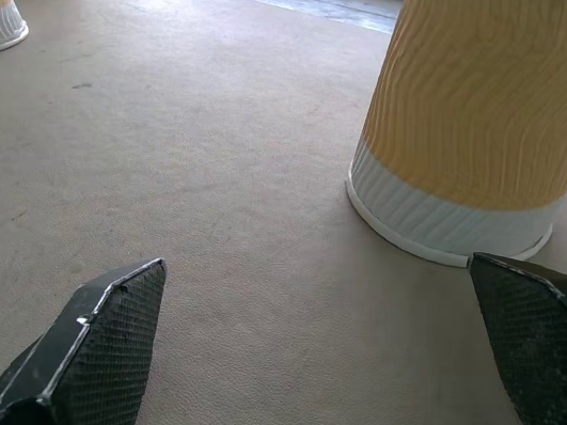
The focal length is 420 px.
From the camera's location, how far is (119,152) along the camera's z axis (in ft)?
0.513

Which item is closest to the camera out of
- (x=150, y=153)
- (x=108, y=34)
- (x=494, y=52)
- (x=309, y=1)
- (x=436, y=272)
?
(x=494, y=52)

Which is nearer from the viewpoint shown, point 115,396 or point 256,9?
point 115,396

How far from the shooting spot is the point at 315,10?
0.314 m

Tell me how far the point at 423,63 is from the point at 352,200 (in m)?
0.052

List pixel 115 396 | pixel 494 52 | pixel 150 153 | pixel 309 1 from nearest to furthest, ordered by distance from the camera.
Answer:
pixel 115 396 < pixel 494 52 < pixel 150 153 < pixel 309 1

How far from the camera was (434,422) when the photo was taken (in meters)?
0.088

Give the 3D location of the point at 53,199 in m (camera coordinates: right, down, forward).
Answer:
(-0.073, -0.004, 0.133)

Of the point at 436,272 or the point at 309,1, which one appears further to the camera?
the point at 309,1

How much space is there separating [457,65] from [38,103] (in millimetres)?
166

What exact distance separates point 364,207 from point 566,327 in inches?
3.01

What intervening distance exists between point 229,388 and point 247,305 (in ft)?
0.074

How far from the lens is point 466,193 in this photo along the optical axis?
114 millimetres

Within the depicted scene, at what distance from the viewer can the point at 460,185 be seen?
0.371 feet

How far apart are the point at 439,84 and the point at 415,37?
0.013m

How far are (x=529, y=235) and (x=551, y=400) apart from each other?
0.065 metres

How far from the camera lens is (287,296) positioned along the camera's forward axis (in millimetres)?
113

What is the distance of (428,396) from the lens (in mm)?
93

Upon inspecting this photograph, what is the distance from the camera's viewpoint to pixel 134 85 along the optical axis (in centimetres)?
19.8

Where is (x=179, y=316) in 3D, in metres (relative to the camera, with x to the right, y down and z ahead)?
(-0.026, 0.026, 0.105)

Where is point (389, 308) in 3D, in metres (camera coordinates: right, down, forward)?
(0.028, 0.025, 0.112)

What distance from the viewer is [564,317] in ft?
0.223

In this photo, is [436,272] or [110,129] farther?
[110,129]
